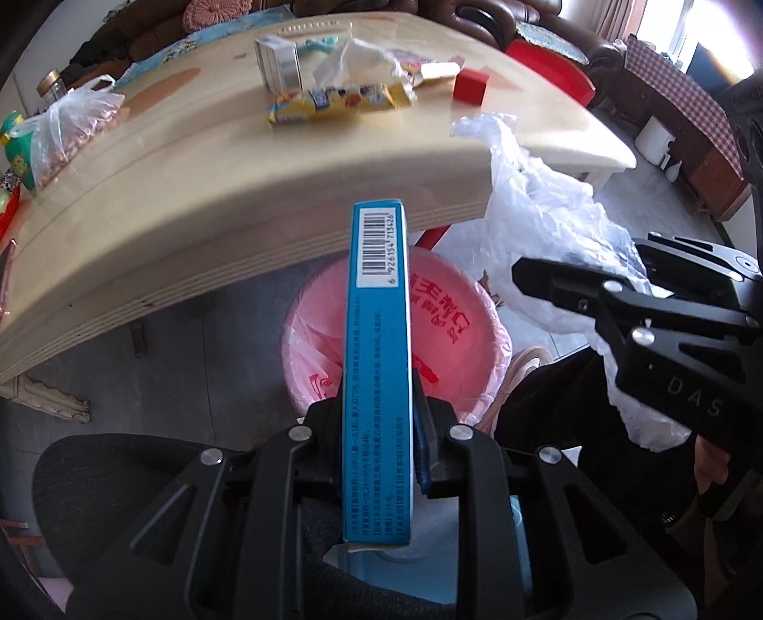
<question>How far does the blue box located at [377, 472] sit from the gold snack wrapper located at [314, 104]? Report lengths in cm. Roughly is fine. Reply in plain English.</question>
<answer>The blue box located at [377, 472] lies at a distance from the gold snack wrapper located at [314, 104] of about 22 cm.</answer>
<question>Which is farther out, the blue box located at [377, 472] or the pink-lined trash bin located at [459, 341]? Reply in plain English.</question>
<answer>Comparing the pink-lined trash bin located at [459, 341] and the blue box located at [377, 472], the more distant object is the pink-lined trash bin.</answer>
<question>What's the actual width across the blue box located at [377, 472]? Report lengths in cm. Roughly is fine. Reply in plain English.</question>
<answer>The blue box located at [377, 472] measures 2 cm across.</answer>
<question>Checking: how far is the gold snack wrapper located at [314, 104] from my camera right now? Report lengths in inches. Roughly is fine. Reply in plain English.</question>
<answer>In this image, the depth of the gold snack wrapper located at [314, 104] is roughly 7 in.</answer>
